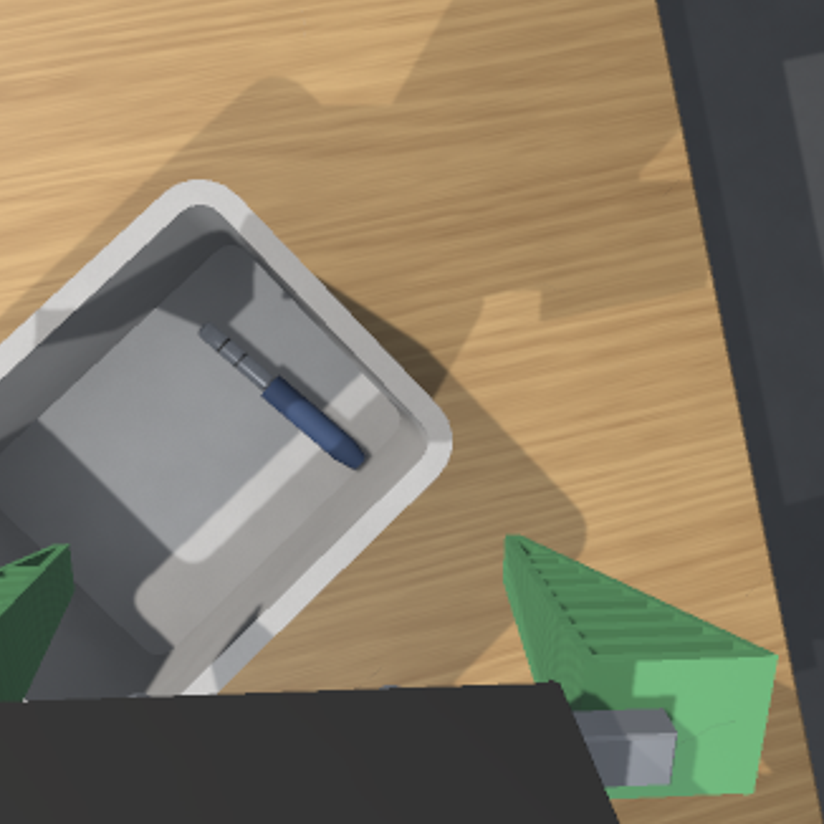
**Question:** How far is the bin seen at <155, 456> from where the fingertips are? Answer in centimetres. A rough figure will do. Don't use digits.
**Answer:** eleven centimetres

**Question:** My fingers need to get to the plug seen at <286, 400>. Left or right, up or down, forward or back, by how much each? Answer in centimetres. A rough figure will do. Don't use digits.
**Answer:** left by one centimetre, up by one centimetre, forward by ten centimetres

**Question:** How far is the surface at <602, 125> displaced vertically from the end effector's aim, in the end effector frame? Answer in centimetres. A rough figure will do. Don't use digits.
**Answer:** up by ten centimetres

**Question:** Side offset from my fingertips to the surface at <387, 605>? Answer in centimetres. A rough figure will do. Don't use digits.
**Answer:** right by three centimetres

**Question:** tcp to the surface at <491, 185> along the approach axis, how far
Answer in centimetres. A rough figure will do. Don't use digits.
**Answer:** thirteen centimetres

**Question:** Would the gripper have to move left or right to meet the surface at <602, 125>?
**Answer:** right

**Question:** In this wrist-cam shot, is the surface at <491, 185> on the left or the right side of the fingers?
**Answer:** right

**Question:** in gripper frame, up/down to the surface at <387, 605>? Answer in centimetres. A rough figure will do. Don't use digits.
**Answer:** down by seven centimetres

